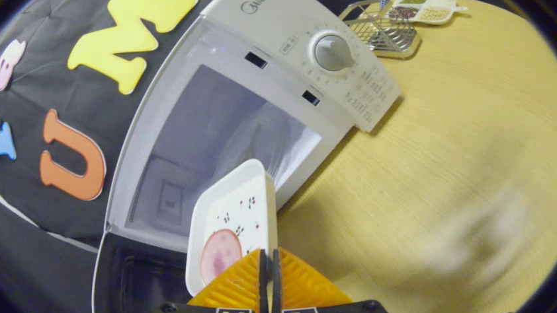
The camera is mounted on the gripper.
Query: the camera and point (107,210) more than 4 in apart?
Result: Yes.
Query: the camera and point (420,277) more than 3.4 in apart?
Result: Yes.
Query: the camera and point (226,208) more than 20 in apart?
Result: No.
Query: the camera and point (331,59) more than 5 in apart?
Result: Yes.
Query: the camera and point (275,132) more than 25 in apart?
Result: No.
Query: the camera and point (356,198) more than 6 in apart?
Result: Yes.
